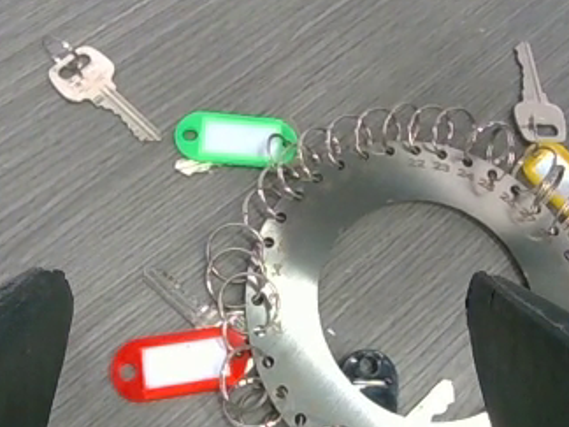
In camera coordinates, the spot at [494, 116] has a depth of 11.8 in.
Seen from the camera, of the spot at [111, 382] and the spot at [522, 275] the further one is the spot at [522, 275].
The spot at [90, 4] lies at roughly 11.5 in from the camera.
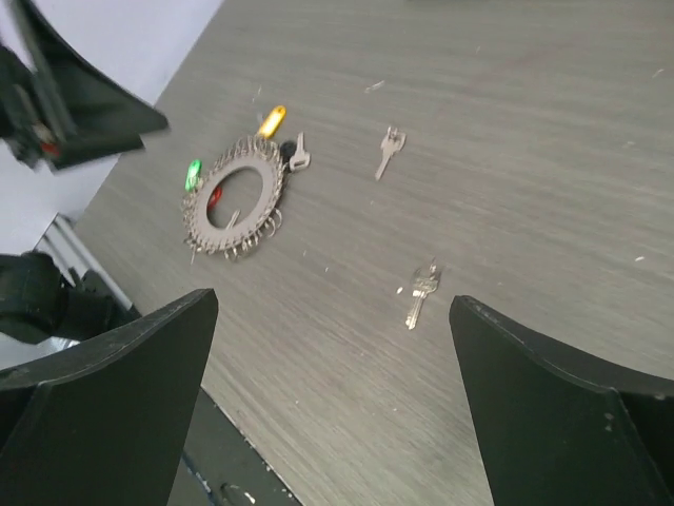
In camera coordinates, the spot at [122, 420] has a depth of 3.4 in.
Seen from the camera, of the spot at [120, 372] and the spot at [96, 285] the further one is the spot at [96, 285].
The spot at [456, 475] lies at roughly 11.1 in from the camera.
